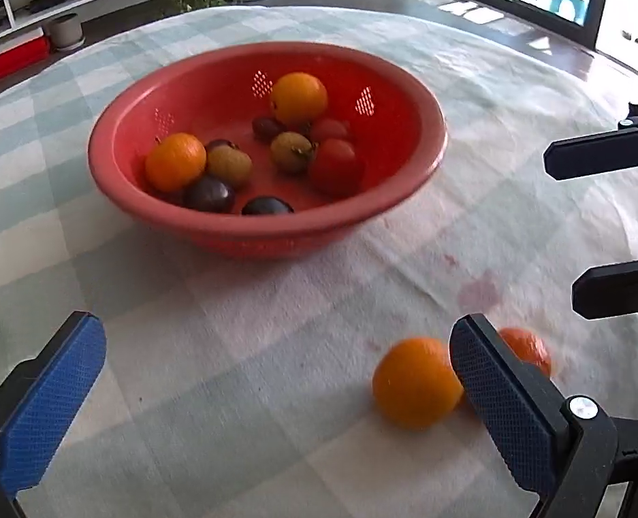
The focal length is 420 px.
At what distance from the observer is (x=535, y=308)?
7.99 inches

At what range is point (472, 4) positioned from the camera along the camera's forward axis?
75.98 inches

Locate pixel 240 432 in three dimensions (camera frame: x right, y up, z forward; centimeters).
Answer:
(-3.1, -7.3, 16.3)

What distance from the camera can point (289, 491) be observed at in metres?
0.147

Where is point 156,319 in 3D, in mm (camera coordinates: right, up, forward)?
(-79, -32, 195)

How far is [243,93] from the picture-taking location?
0.283 metres

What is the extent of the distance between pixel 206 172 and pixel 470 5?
2.332 metres

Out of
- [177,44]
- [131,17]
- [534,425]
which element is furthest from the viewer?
[131,17]

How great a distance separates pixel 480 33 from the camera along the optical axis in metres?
1.637

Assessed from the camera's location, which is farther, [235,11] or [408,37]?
[235,11]

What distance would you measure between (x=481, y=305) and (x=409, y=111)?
0.117 meters

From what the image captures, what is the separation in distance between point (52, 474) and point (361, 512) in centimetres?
12.8

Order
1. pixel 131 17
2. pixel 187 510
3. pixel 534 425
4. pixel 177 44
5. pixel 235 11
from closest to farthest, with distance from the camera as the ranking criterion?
pixel 534 425
pixel 187 510
pixel 177 44
pixel 235 11
pixel 131 17

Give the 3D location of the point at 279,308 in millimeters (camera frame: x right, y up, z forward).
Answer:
(-19, -24, 204)

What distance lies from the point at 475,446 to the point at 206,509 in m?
0.111

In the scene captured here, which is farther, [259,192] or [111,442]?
[259,192]

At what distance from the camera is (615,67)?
5.065ft

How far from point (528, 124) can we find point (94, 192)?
343 millimetres

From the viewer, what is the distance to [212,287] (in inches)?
8.25

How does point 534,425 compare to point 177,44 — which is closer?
point 534,425

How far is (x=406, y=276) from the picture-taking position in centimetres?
21.7

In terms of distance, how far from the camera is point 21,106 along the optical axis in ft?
1.085

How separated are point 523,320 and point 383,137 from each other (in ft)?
0.455
